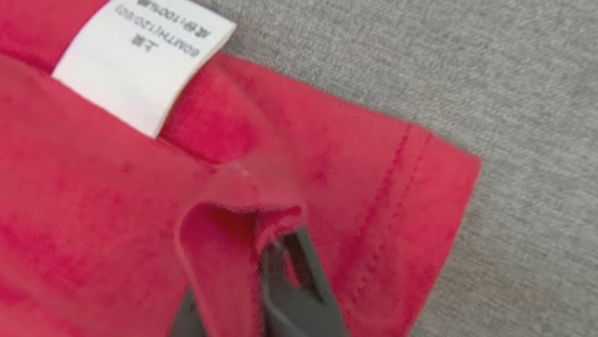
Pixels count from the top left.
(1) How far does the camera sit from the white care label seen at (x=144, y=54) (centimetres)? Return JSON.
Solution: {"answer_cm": 12.3}
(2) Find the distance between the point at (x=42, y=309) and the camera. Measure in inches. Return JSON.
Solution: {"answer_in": 5.6}
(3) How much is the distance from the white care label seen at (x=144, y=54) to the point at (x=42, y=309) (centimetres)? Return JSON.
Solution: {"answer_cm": 7.4}
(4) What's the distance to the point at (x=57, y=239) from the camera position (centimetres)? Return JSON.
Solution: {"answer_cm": 12.9}
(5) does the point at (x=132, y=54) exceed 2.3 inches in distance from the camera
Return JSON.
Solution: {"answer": true}
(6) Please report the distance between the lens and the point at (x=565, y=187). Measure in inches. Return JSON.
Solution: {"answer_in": 5.1}
